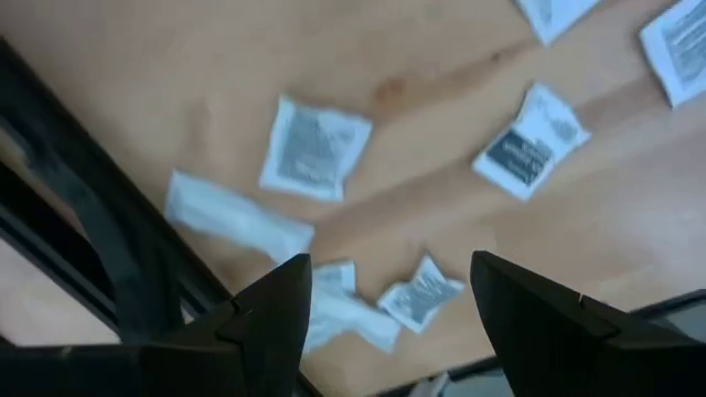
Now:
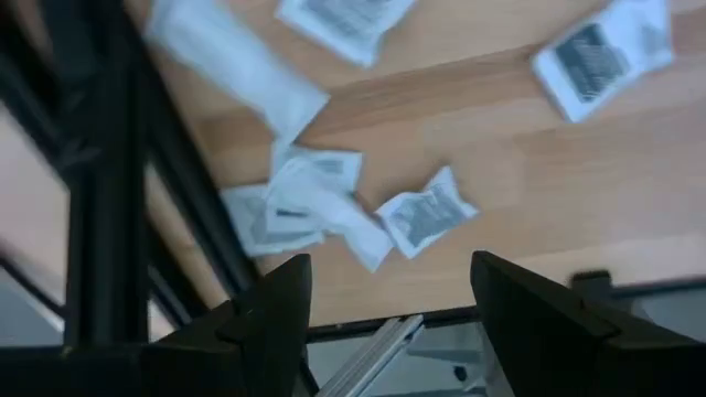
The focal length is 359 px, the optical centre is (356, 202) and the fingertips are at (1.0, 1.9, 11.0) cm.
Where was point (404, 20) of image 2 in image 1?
[359, 162]
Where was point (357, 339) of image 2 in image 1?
out of view
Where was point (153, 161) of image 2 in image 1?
[186, 307]
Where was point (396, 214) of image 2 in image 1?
[395, 301]
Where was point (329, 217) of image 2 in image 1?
[339, 317]
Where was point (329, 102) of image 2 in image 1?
[316, 231]
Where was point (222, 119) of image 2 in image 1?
[235, 262]
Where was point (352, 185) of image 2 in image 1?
[353, 288]
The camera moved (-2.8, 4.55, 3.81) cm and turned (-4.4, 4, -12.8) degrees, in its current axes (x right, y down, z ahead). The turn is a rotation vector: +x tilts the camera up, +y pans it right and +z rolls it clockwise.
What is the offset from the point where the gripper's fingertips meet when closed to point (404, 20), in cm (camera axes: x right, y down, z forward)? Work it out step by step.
Same point in image 1: (359, 162)
Lens distortion: small
Corrected for the turn = (359, 162) rotated by (4.4, -4, 12.8) degrees = (346, 133)
Shift in y = 133 - 20 = 113 px
Pixels from centre = 133 - 202 = -69 px
Depth = (focal length * move down - pixels from centre * move ahead) / shift = (359 * 4.55 - (-69) * 3.81) / 113 = (1633.45 - (-262.89)) / 113 = 1896.34 / 113 = 16.8 cm
Right of the camera ≈ 2.3 cm
Down from the camera ≈ -8.7 cm
Offset = (right, down, depth) - fingertips = (2.3, -8.7, 16.8) - (1.0, 1.9, 11.0) = (1.3, -10.6, 5.8) cm
If I closed now, would that point be between the fingertips? no
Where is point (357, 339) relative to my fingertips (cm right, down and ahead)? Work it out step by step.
Same point in image 1: out of view, so can't triangulate
Depth ≈ 28.2 cm
Right of the camera = (x - centre x) * depth / focal length = (357 - 356) * 28.2 / 359 = 0.1 cm
Down from the camera = (y - centre y) * depth / focal length = (339 - 202) * 28.2 / 359 = 10.8 cm
Offset = (right, down, depth) - fingertips = (0.1, 10.8, 28.2) - (1.0, 1.9, 11.0) = (-0.9, 8.9, 17.2) cm
If I closed now, would that point be between the fingertips? no
